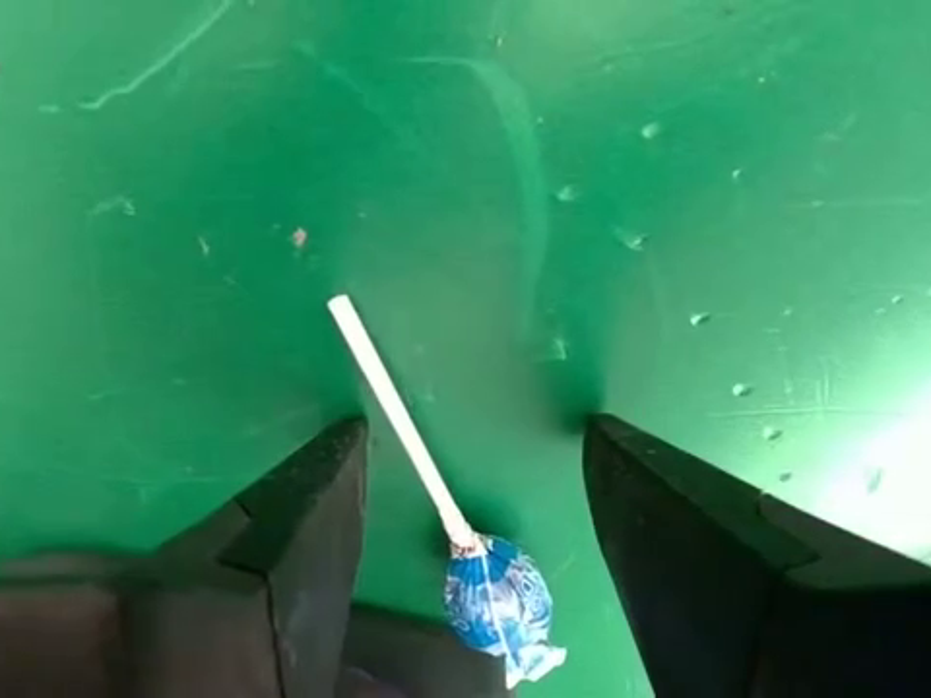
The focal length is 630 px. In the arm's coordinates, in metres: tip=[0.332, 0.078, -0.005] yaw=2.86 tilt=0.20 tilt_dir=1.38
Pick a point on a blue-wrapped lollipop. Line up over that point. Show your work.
Blue-wrapped lollipop: pixel (501, 600)
Spot straight below the gripper: (468, 454)
Gap right in the picture ≈ 0.005 m
Gap up in the picture ≈ -0.022 m
Picture right, in the arm's axes = (cos(yaw), sin(yaw)) = (cos(2.86), sin(2.86)) = (-0.961, 0.278)
Picture up, in the arm's axes = (-sin(yaw), cos(yaw)) = (-0.278, -0.961)
Move = gap right * picture right + gap up * picture up = 0.005 * (-0.961, 0.278) + (-0.022) * (-0.278, -0.961) = (0.001, 0.023) m
New position = tip + move = (0.332, 0.078) + (0.001, 0.023) = (0.333, 0.101) m
Distance to move = sqrt(0.001^2 + 0.023^2) = 0.023 m
Lined up to begin with (within 0.02 m)? 0.023 >= 0.02, so no
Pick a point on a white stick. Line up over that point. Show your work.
White stick: pixel (392, 406)
Spot straight below the gripper: (468, 454)
Gap right in the picture ≈ -0.013 m
Gap up in the picture ≈ 0.012 m
Picture right, in the arm's axes = (cos(yaw), sin(yaw)) = (cos(2.86), sin(2.86)) = (-0.961, 0.278)
Picture up, in the arm's axes = (-sin(yaw), cos(yaw)) = (-0.278, -0.961)
Move = gap right * picture right + gap up * picture up = -0.013 * (-0.961, 0.278) + 0.012 * (-0.278, -0.961) = (0.009, -0.015) m
New position = tip + move = (0.332, 0.078) + (0.009, -0.015) = (0.341, 0.063) m
Distance to move = sqrt(0.009^2 + (-0.015)^2) = 0.017 m
Lined up to begin with (within 0.02 m)? 0.017 < 0.02, so yes
